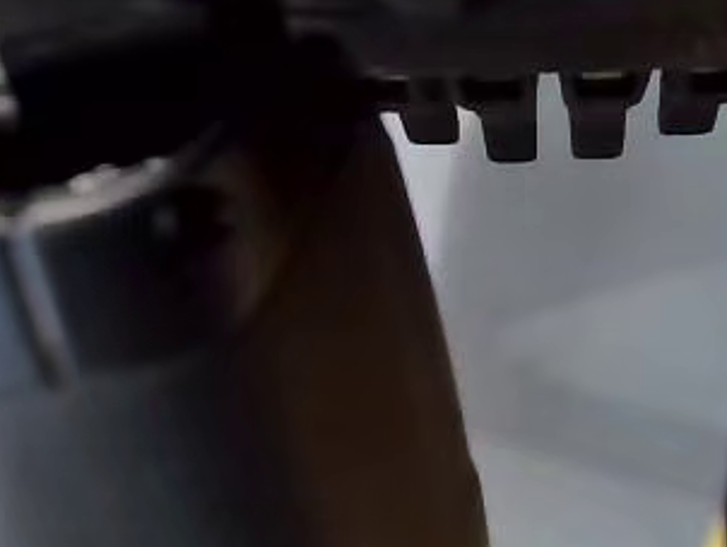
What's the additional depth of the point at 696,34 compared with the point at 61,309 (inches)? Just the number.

0.9

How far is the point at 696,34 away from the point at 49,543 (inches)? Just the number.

2.8

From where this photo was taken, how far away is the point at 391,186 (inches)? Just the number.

2.7

